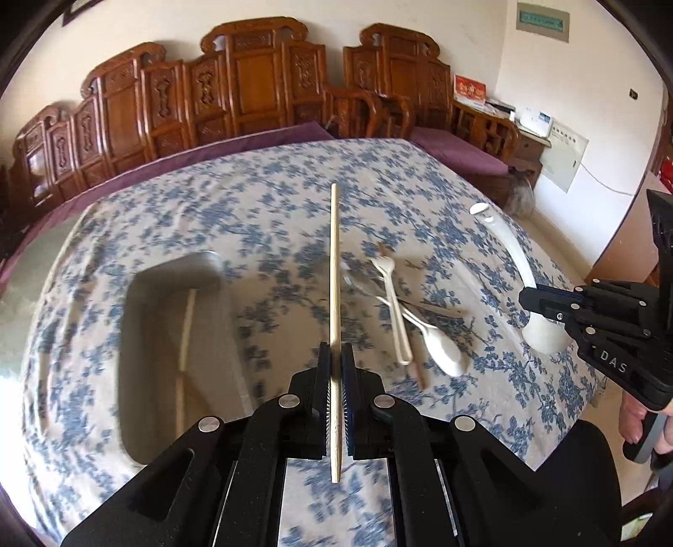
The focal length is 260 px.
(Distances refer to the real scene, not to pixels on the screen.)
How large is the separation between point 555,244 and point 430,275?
5.495ft

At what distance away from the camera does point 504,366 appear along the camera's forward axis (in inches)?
9.30

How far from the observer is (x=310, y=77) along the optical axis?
96.2 centimetres

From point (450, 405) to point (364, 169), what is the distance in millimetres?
482

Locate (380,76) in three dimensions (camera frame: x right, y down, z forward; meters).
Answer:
(0.236, -1.128, 1.041)

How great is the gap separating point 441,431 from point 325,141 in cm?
72.8

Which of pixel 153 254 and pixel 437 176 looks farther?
pixel 437 176

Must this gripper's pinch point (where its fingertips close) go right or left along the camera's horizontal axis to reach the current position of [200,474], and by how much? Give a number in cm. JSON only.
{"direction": "left", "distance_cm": 3.2}

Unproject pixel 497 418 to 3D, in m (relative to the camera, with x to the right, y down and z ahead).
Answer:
(0.162, 0.133, 0.198)

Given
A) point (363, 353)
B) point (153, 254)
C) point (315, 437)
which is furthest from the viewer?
point (153, 254)

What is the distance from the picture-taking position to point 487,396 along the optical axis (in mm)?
215

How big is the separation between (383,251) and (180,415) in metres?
0.311

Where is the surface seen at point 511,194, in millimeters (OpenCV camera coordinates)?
(1142, -598, 1329)

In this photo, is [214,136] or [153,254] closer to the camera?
[153,254]

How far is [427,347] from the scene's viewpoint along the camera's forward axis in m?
0.244

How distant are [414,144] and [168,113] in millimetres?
1152

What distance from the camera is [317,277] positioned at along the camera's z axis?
310 mm

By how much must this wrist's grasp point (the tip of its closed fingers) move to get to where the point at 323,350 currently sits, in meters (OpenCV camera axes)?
(-0.005, -0.006, -0.016)

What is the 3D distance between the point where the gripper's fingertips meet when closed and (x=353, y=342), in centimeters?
12.9

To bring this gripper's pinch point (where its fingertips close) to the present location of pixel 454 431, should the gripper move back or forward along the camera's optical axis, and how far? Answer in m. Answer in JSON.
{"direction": "back", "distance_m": 0.069}

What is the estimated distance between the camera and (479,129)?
42.20 inches

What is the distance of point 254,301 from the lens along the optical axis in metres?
0.282

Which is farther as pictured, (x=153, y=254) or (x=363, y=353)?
(x=153, y=254)

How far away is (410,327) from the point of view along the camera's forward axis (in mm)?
269

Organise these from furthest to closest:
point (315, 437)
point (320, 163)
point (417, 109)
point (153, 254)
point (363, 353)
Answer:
point (417, 109), point (320, 163), point (153, 254), point (363, 353), point (315, 437)

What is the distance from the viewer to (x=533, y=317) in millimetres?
159

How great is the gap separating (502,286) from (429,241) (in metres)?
0.129
